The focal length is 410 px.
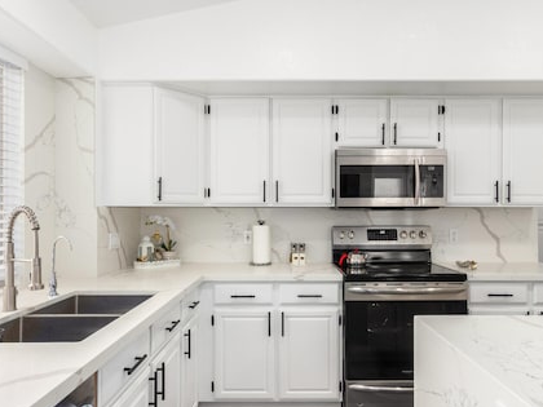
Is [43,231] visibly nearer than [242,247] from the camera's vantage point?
Yes

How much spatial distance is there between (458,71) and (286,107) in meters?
1.11

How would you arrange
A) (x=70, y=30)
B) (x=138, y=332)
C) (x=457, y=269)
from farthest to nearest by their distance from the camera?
(x=457, y=269)
(x=70, y=30)
(x=138, y=332)

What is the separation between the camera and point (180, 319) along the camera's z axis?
211cm

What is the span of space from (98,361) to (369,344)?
1.75 meters

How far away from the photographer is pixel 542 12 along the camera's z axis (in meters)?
2.46

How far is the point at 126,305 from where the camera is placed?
202 centimetres

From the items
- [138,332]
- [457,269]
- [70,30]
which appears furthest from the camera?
[457,269]

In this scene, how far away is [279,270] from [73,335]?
1377mm

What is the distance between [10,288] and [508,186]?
2.97 m

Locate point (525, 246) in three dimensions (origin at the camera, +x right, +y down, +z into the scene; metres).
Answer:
(2.01, 0.34, 3.14)

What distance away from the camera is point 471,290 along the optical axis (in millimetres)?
2541

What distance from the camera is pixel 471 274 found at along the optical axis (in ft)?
8.40

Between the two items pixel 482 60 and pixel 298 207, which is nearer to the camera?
pixel 482 60

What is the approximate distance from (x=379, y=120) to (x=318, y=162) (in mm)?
512

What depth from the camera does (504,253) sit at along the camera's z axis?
3.13 m

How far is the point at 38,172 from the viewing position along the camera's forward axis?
237 cm

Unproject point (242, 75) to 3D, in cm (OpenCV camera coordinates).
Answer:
(-18, -80, 256)

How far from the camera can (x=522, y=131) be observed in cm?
280

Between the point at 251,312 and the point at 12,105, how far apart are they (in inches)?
69.8

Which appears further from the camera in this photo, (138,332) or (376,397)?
(376,397)

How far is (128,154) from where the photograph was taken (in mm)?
2663

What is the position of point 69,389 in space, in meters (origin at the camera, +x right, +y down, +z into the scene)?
(-0.49, 0.45, 0.99)
